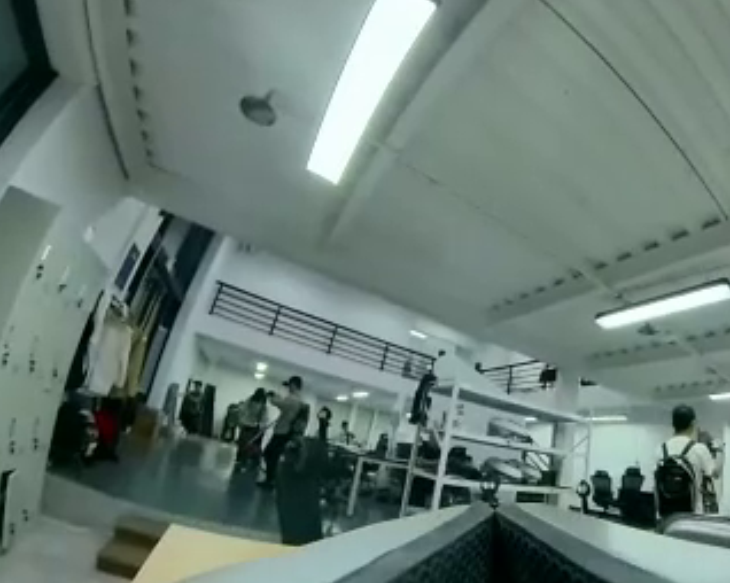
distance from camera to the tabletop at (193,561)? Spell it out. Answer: Eighty-three centimetres.
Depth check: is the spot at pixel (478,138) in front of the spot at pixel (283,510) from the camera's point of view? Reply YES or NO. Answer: NO.
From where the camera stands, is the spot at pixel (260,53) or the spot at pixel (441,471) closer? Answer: The spot at pixel (260,53).
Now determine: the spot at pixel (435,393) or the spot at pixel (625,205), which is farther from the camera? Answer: The spot at pixel (435,393).
